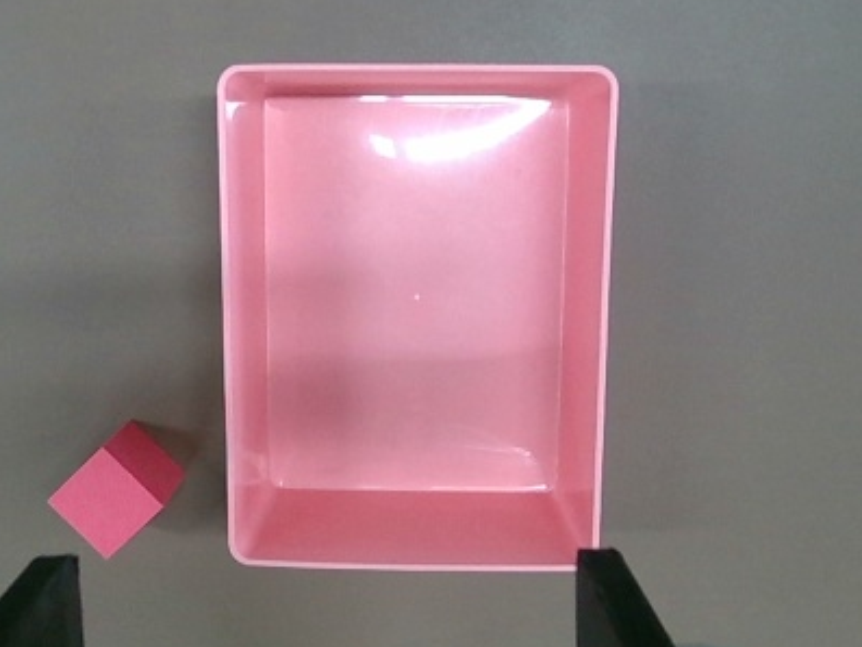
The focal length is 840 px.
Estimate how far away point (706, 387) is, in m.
0.621
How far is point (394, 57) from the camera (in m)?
0.594
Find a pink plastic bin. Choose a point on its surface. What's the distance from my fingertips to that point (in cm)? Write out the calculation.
Where the fingertips would meet: pixel (329, 565), depth: about 16.4 cm
Pink plastic bin: pixel (415, 211), depth: about 60.8 cm
Forward = object depth - fingertip depth = 60.8 - 16.4 = 44.4 cm
Right of the fingertips: about 3.3 cm
Down from the fingertips: about -9.4 cm
Straight-line distance = sqrt(forward^2 + right^2 + down^2) = sqrt(44.4^2 + 3.3^2 + (-9.4)^2) = 45.5 cm
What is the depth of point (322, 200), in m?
0.610
